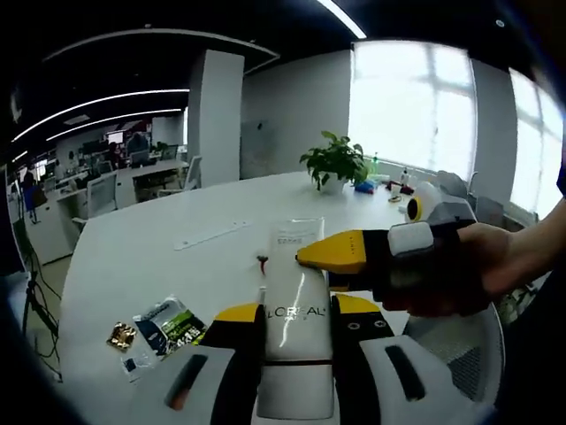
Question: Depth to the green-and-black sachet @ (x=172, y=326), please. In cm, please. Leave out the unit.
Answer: 25.1

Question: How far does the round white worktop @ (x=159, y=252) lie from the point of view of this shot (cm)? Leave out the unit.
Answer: 46.0

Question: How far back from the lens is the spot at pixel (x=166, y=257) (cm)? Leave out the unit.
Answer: 44.6

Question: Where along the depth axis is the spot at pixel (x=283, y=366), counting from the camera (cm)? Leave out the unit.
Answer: 6.9

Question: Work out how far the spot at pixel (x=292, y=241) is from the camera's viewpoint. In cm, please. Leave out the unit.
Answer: 14.2

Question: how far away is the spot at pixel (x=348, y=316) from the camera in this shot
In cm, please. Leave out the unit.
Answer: 8.0

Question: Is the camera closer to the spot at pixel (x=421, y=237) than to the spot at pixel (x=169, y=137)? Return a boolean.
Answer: True

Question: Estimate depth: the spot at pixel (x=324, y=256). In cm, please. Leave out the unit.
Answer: 12.0

